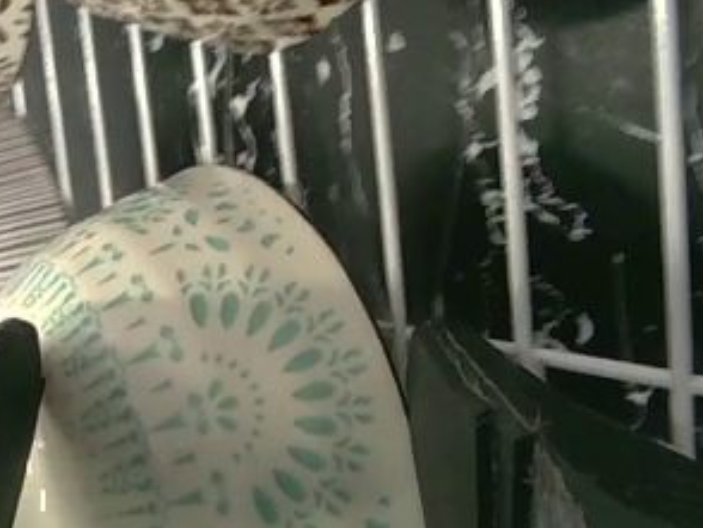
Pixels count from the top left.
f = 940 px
> How much more distant than pixel column 524, row 488 is the green bowl @ column 228, row 464?
4.3 centimeters.
> what is distance of pixel column 82, row 123 to the camera
34.1 centimeters.
> What's the camera depth reading for pixel column 359, row 216?
23.2 centimeters.
> What's the as-the-crow-flies distance from pixel column 82, row 123 to the green bowl @ column 228, row 464?
23.3 centimeters.
